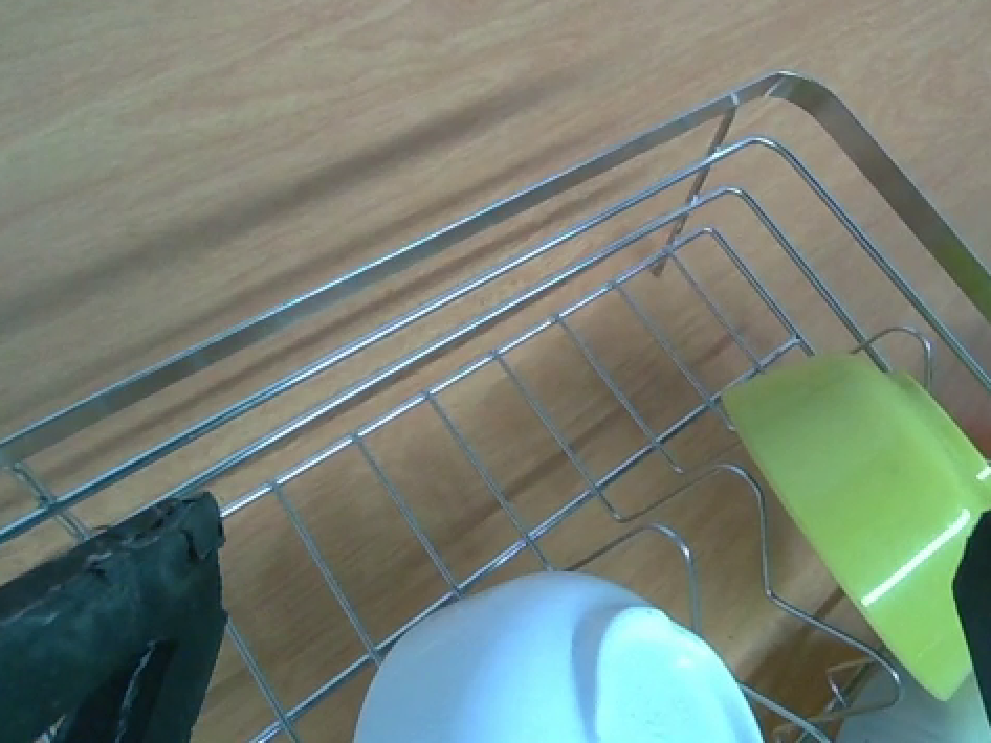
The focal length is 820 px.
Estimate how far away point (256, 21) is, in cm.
37.3
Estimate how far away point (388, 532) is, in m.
0.291
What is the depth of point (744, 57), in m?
0.463
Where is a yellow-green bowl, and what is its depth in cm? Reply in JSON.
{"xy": [874, 474], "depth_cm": 22.6}
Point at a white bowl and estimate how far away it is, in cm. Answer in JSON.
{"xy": [554, 668], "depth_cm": 18.0}
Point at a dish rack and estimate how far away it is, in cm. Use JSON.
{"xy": [386, 402], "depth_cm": 31.3}
